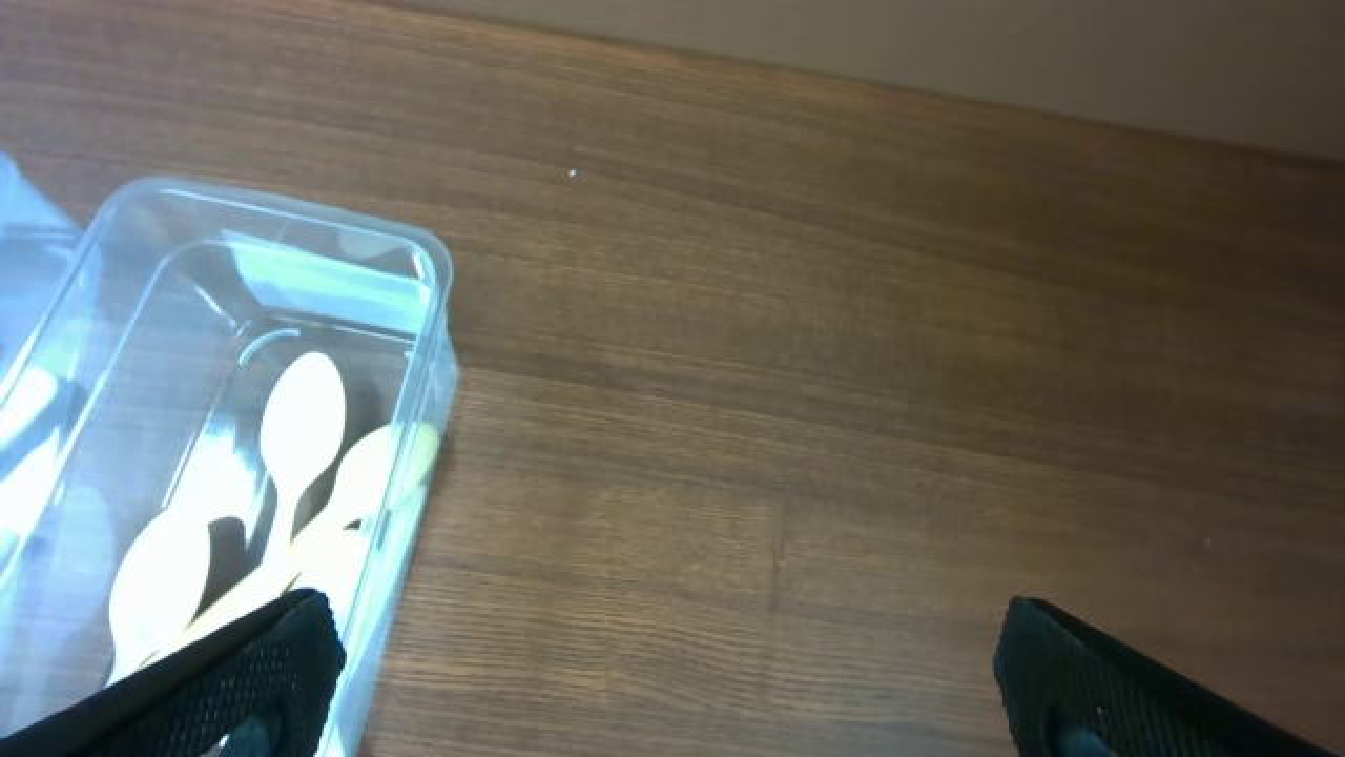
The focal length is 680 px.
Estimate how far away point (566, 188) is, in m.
0.40
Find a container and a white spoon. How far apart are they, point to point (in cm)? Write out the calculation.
Container: at (249, 276), depth ≈ 31.1 cm
White spoon: at (305, 402), depth ≈ 31.5 cm
Offset across the image ≈ 6.3 cm
Depth offset = 31.5 − 31.1 = 0.4 cm
Distance = √(offset across the image² + depth offset²) = √(6.3² + 0.4²) = 6.3 cm
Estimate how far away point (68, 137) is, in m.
0.37
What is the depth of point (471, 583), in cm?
31.8
